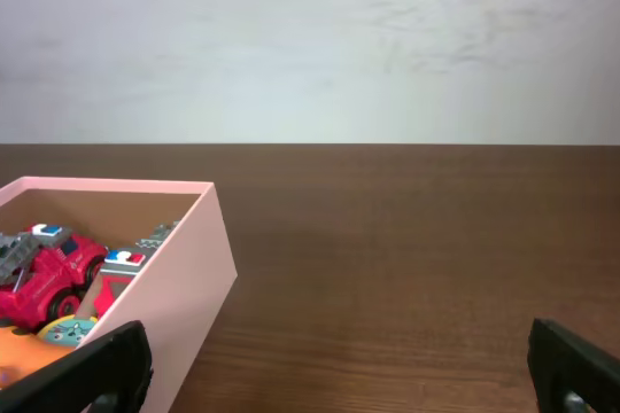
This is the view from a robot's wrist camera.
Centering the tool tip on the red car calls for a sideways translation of 0.237 metres to the left.
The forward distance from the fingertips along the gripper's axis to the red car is 0.171 metres.
